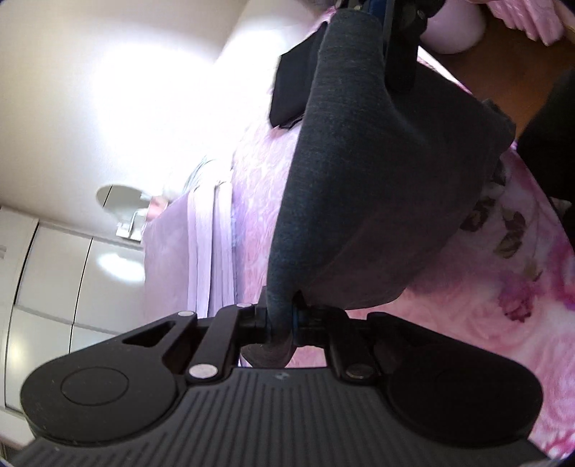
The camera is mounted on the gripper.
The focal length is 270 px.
### Farther one, the point at (95, 248) or the point at (105, 179)?
the point at (95, 248)

### Find the depth of the point at (213, 267). Answer in cm. No need to be exact.
~85 centimetres

### Give me the depth of the point at (239, 285). Answer in cm. No need to be exact.
~85 centimetres

### What's the camera depth reading for the point at (86, 280) (cm)? No need to be exact.
~158 centimetres

### Determine whether the point at (364, 346) is positioned farther from the camera than the point at (255, 16). Yes or no?
no

### Distance, the point at (213, 267) to the point at (364, 346) (cm)? No need to be exact.
~82 centimetres

